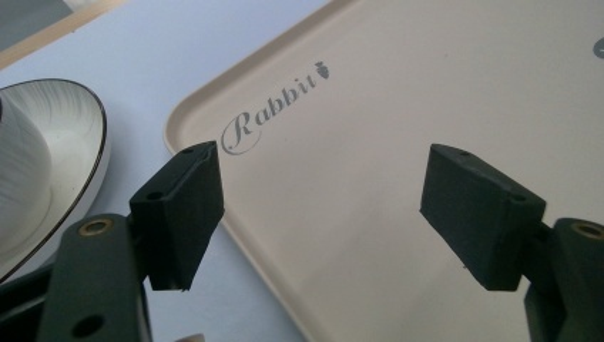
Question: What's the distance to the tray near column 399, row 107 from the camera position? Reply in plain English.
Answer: 0.207 metres from the camera.

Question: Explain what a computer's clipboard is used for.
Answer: It temporarily holds copied or cut data so it can be pasted elsewhere.

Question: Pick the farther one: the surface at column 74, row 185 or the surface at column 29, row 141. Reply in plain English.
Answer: That would be the surface at column 74, row 185.

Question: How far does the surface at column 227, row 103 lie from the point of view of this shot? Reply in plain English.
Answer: Roughly 0.235 metres.

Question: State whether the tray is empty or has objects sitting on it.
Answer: The tray looks empty, with only printed markings on its surface.

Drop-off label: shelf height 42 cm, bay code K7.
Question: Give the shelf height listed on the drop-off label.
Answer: The shelf height is 42 cm.

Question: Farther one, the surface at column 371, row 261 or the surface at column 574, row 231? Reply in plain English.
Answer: I think the surface at column 371, row 261.

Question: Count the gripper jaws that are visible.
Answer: Two gripper jaws are visible.

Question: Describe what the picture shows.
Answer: A beige tray with the word "Rabbit" printed on it lies on a pale surface between dark gripper jaws, with white dark-rimmed crockery to the left.

